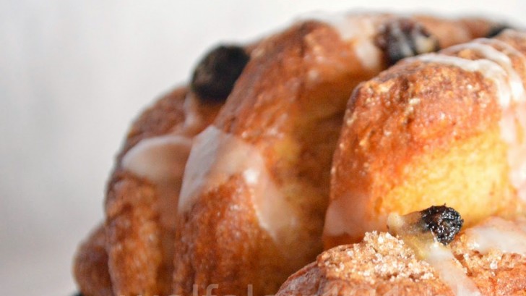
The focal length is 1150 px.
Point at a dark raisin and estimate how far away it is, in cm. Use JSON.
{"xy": [404, 40], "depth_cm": 21.9}
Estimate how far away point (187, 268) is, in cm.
20.6
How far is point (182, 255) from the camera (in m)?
0.207
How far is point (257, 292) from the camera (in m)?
0.202
